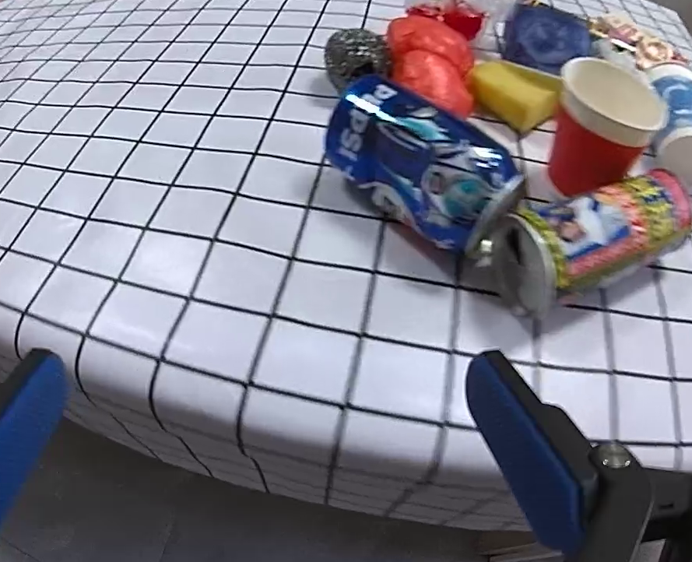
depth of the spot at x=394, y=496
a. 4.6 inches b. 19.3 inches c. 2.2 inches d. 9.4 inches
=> d
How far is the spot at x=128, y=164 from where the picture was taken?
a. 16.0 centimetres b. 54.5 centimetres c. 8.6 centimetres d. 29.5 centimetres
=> d
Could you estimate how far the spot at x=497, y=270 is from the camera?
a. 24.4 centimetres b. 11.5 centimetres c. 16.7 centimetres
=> a
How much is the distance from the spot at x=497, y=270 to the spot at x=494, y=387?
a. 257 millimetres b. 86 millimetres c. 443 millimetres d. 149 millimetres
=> d
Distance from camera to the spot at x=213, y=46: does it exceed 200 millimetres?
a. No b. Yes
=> b
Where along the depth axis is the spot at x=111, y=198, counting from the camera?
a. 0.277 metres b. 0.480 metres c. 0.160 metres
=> a
